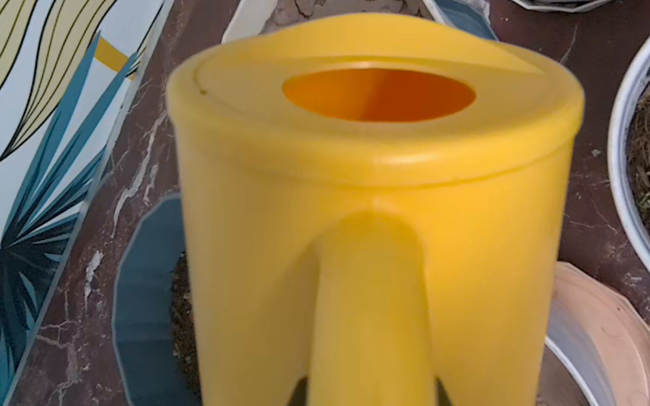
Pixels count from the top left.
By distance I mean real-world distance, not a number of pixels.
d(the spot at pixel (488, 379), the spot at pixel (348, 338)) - 0.052 meters.
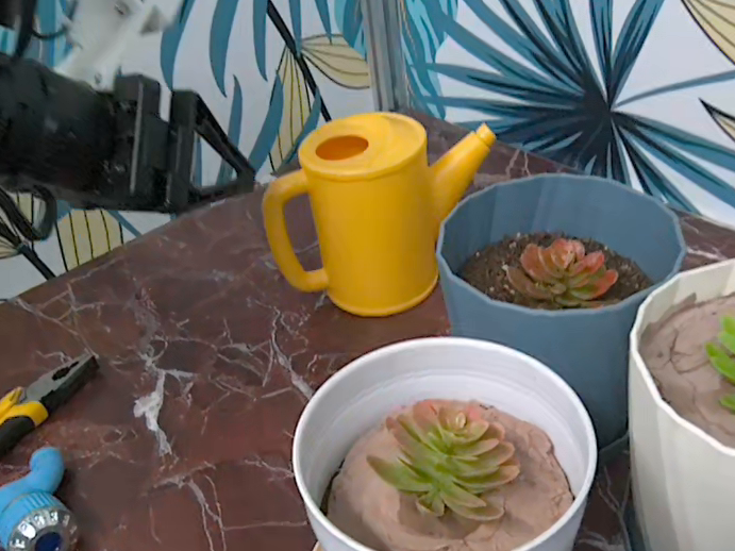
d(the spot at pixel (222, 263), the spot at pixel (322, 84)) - 0.307 meters.
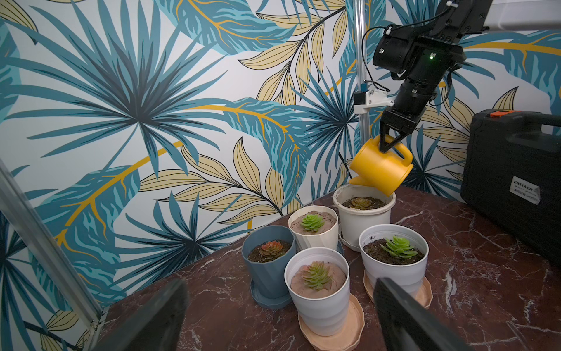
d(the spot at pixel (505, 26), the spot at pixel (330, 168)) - 0.704 meters.
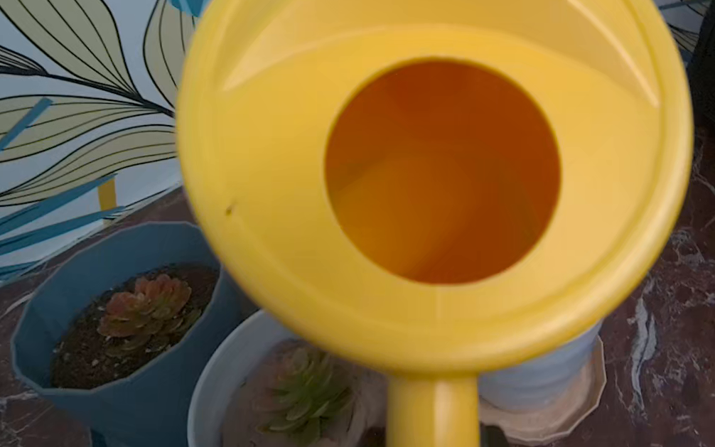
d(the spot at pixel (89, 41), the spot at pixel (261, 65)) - 0.559 meters.
